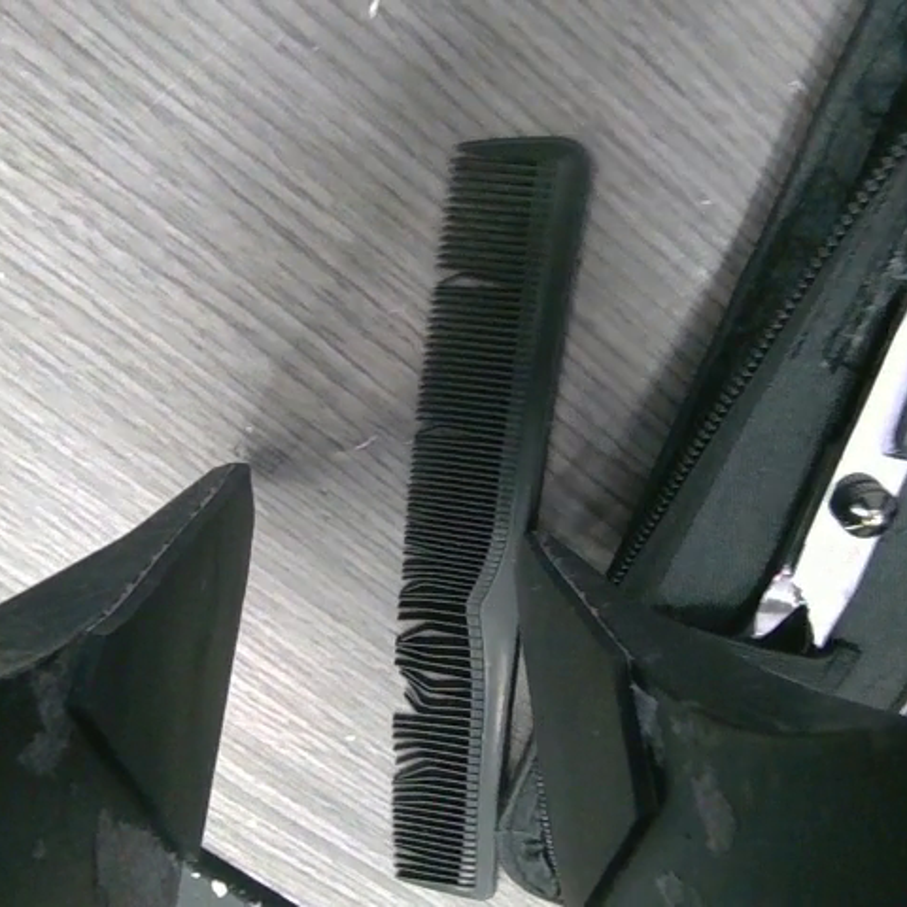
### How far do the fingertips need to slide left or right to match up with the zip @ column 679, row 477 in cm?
right: 5.0

